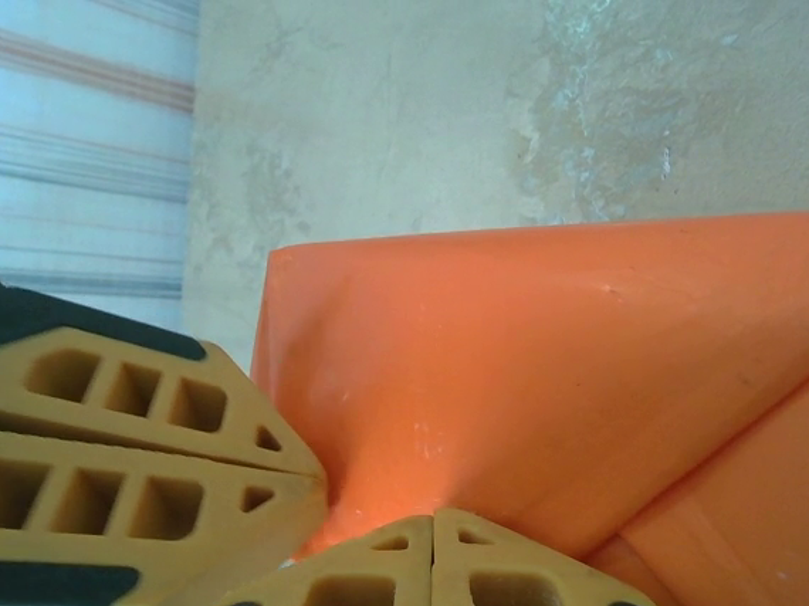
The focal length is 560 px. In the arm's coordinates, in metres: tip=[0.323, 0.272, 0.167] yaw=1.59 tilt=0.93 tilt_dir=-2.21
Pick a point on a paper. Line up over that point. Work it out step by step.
Paper: at (579, 369)
Where the gripper would land: (756, 443)
Gap right in the image ≈ 0.028 m (measured parallel to the ground, though from here the point appears left of the landing spot)
Gap up in the image ≈ 0.028 m
Image right, in the arm's axes = (cos(yaw), sin(yaw)) = (cos(1.59), sin(1.59)) = (-0.019, 1.000)
Image up, in the arm's axes = (-sin(yaw), cos(yaw)) = (-1.000, -0.019)
Move = gap right * image right + gap up * image up = 0.028 * (-0.019, 1.000) + 0.028 * (-1.000, -0.019) = (-0.029, 0.027) m
Target = tip + move = (0.323, 0.272) + (-0.029, 0.027) = (0.294, 0.299) m
Distance to move = sqrt((-0.029)^2 + 0.027^2) = 0.040 m
Lined up before the move (within 0.02 m)? 0.040 >= 0.02, so no
